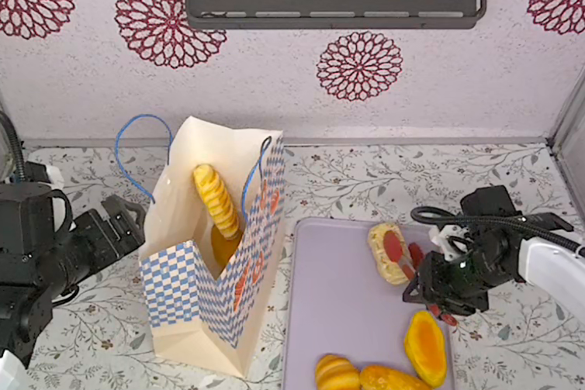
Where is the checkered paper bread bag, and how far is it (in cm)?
(211, 264), 73.2 cm
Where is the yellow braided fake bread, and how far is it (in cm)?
(215, 195), 94.3 cm
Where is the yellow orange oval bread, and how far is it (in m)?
(424, 340), 0.913 m
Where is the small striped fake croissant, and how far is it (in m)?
(340, 383), 0.868 m
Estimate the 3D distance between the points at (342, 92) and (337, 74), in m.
0.05
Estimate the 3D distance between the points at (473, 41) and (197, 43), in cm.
52.7
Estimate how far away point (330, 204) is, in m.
1.14
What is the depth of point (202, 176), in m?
0.93
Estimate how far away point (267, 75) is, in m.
1.16
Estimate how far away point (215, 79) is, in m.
1.16
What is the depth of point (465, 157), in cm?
121.8
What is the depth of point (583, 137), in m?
1.23
